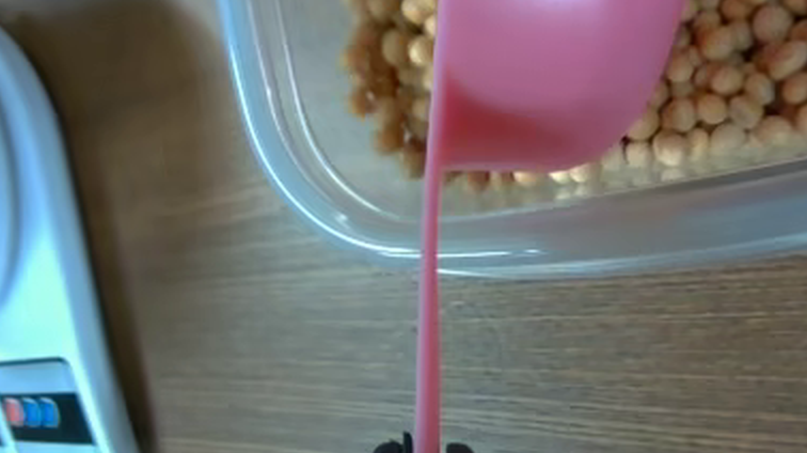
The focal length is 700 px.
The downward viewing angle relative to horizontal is 57 deg.
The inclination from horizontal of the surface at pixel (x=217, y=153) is 0 deg.
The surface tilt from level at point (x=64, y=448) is 6 deg.
